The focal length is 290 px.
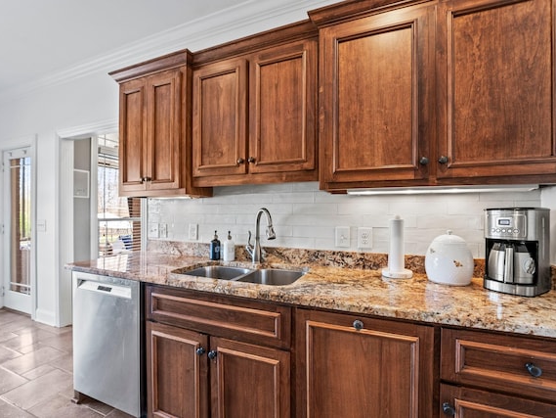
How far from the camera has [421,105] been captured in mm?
1357

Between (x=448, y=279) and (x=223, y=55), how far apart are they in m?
1.87

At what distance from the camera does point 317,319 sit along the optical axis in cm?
124

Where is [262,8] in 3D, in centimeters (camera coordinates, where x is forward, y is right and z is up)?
(211, -11, 145)

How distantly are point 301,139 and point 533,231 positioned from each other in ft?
3.80

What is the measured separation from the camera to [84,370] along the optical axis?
195 cm

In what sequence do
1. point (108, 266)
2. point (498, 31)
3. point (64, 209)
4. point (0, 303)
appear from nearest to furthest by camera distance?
1. point (498, 31)
2. point (108, 266)
3. point (64, 209)
4. point (0, 303)

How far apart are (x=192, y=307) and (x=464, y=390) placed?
1.23 metres

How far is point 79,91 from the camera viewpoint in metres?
3.14

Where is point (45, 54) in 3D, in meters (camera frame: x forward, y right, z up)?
(2.89, -2.26, 1.50)

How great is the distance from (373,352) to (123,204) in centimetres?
401

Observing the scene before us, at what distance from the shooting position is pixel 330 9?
1.53 metres

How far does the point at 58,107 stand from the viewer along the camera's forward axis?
3313 mm

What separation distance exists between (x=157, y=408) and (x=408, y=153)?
1.93 m

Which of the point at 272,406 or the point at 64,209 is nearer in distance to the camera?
the point at 272,406

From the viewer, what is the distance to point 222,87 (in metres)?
1.94

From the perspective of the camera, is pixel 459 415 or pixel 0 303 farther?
pixel 0 303

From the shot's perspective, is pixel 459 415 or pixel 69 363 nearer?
pixel 459 415

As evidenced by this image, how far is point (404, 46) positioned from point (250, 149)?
99cm

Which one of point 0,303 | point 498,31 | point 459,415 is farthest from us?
point 0,303

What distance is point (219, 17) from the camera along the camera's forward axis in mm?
2269

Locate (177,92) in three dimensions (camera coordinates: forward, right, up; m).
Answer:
(2.04, -0.70, 0.81)

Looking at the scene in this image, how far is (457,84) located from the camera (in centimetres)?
129
